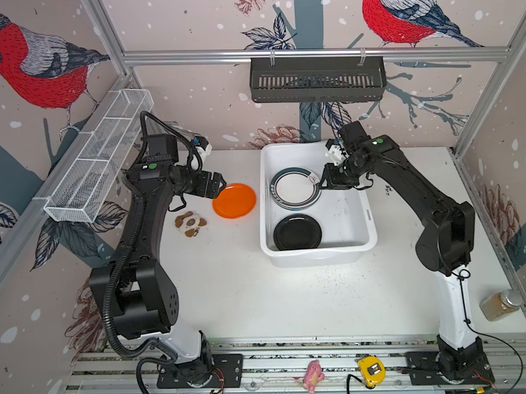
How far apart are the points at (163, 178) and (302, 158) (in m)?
0.571
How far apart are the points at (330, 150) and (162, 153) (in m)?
0.440
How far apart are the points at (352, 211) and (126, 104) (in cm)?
79.8
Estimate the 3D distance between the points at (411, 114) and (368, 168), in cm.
57.9
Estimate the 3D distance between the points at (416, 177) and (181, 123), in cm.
91.5
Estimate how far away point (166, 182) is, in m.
0.578
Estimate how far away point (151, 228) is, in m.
0.499
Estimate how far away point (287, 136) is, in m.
1.234
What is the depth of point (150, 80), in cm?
103.4
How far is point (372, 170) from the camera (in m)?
0.693
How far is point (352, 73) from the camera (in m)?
0.959
